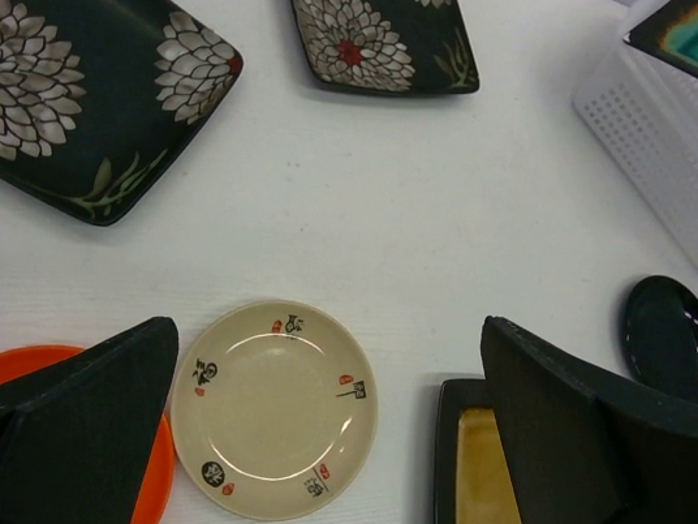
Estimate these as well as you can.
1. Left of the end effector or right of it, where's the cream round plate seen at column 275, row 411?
Aligning the TCP with the cream round plate seen at column 275, row 411 requires a shift to the left.
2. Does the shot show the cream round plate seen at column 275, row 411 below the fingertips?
Yes.
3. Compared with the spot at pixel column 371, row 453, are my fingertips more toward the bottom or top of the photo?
The fingertips are nearer the top of the photo than the spot at pixel column 371, row 453.
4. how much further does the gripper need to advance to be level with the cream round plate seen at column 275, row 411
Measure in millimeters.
The approach-axis offset between the TCP and the cream round plate seen at column 275, row 411 is 73 millimeters.
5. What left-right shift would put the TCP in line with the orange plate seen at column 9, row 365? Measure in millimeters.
Laterally, the orange plate seen at column 9, row 365 lies away from the gripper tips by 197 millimeters to the left.
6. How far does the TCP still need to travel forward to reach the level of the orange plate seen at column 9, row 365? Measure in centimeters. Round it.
Measured along the approach axis, the fingertips are short of the orange plate seen at column 9, row 365 by 7 centimeters.
